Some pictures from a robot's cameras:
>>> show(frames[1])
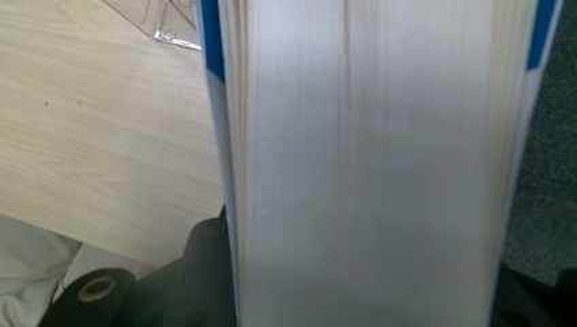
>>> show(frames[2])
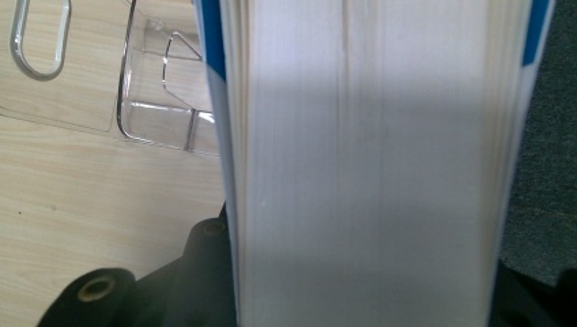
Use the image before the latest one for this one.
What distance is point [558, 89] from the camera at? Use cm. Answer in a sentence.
That's 87.1 centimeters.
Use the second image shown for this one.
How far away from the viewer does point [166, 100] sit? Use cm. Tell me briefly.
Approximately 32.5 centimeters.
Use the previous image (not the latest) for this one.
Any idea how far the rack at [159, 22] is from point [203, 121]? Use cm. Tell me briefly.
About 12.0 centimeters.
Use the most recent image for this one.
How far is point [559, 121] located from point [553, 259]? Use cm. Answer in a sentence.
I get 41.3 centimeters.
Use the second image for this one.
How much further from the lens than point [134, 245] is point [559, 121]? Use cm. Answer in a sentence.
It's 56.4 centimeters deeper.
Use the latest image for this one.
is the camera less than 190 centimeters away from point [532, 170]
Yes
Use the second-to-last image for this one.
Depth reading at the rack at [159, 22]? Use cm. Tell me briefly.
32.2 centimeters.
